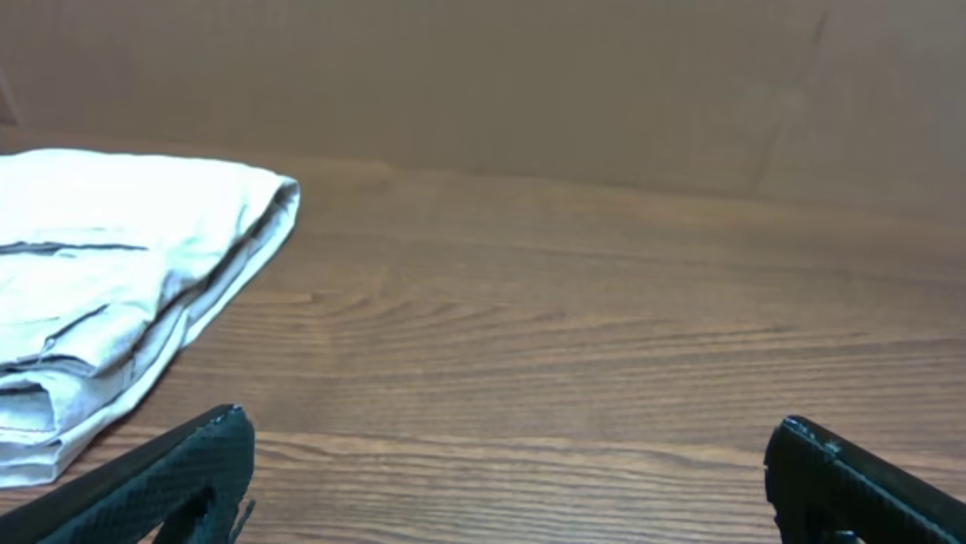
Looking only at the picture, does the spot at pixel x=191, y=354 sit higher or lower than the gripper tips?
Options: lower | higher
higher
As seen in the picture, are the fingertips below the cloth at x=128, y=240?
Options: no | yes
yes
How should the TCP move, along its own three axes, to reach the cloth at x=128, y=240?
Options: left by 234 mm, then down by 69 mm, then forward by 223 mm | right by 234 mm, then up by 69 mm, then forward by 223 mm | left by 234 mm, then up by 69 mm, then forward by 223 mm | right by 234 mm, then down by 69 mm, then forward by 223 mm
left by 234 mm, then down by 69 mm, then forward by 223 mm
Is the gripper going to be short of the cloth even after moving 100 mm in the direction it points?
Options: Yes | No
Yes
